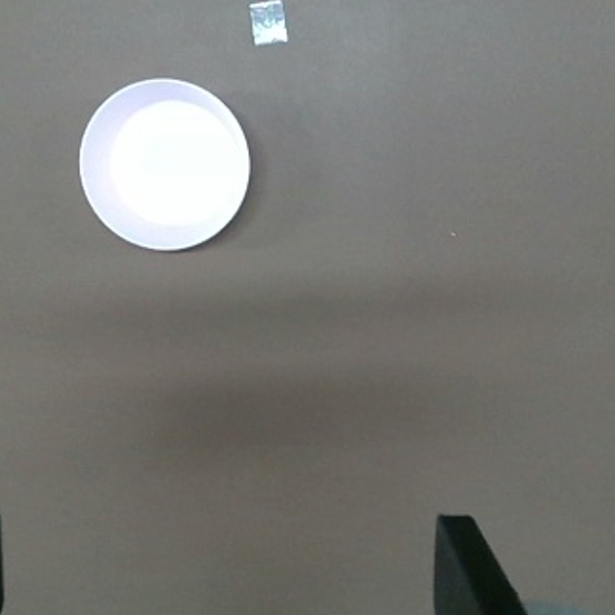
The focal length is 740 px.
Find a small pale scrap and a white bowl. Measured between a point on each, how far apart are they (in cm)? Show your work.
Small pale scrap: at (268, 16), depth ≈ 53.7 cm
White bowl: at (162, 147), depth ≈ 55.2 cm
Offset across the image ≈ 12.3 cm
Depth offset = 55.2 − 53.7 = 1.5 cm
Distance = √(offset across the image² + depth offset²) = √(12.3² + 1.5²) = 12.4 cm
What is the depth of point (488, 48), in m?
0.534
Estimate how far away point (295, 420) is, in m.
0.581
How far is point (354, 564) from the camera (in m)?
0.596
